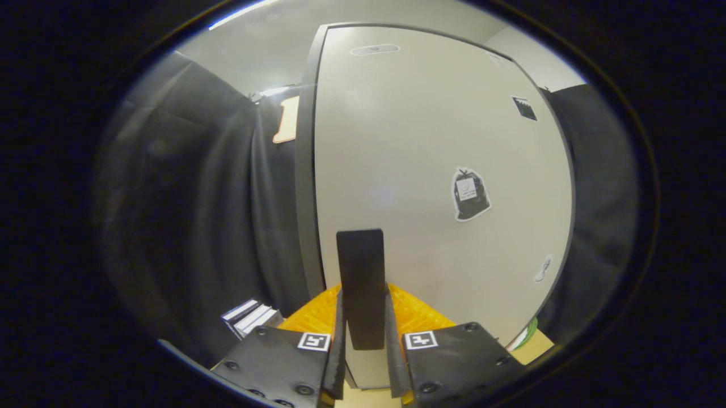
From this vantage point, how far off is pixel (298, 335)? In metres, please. Pixel (298, 335) is at a depth of 0.059 m.
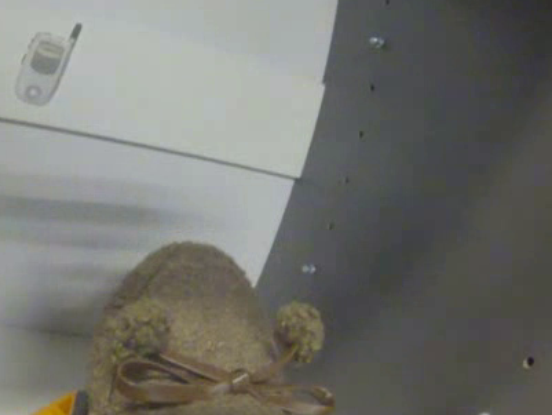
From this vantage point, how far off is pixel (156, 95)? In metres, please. Pixel (156, 95) is at a depth of 0.260 m.
